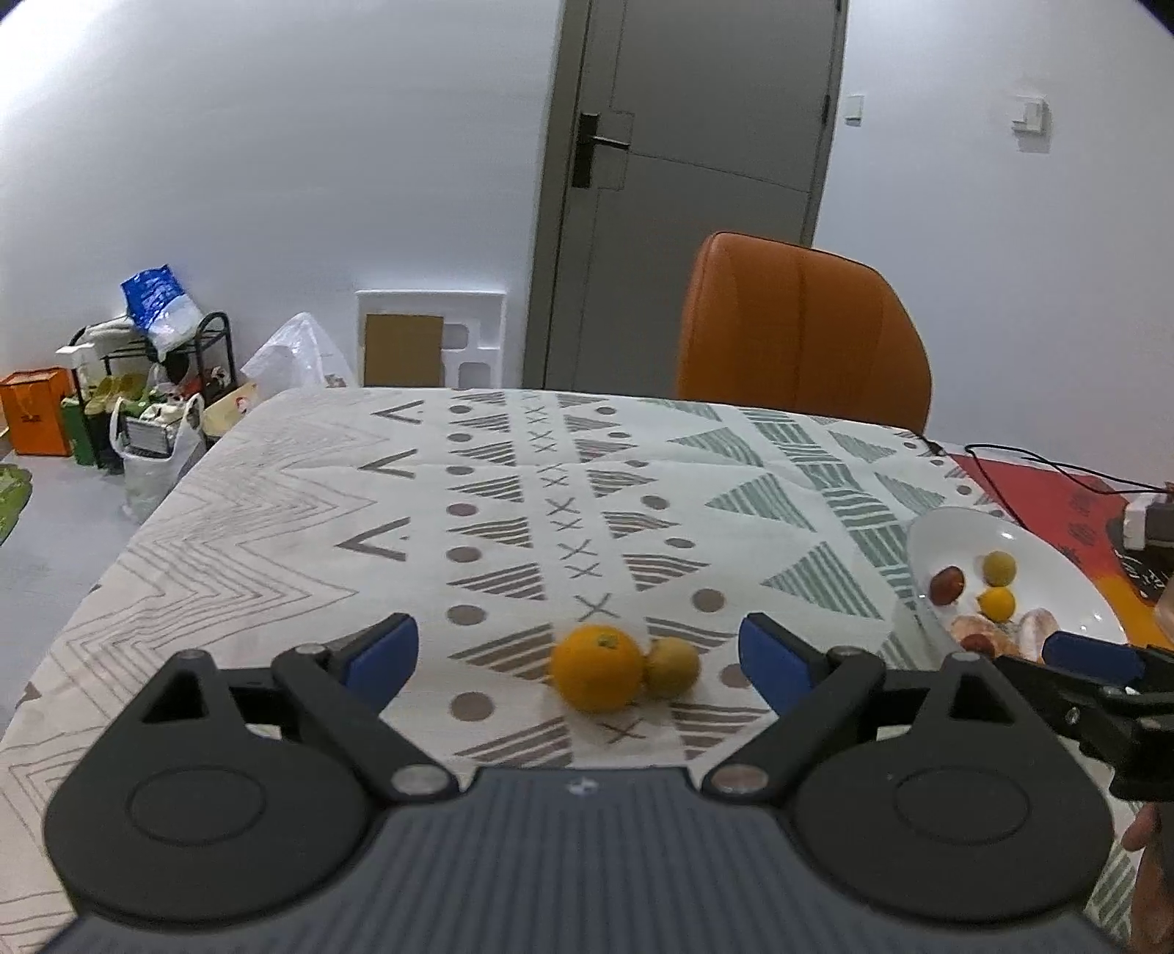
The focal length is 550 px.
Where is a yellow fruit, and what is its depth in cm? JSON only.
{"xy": [596, 667], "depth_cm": 21.5}
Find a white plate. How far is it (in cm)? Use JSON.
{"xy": [947, 534], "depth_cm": 33.2}
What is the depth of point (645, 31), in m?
1.177
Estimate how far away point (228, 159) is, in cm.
120.0
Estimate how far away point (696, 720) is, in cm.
22.8
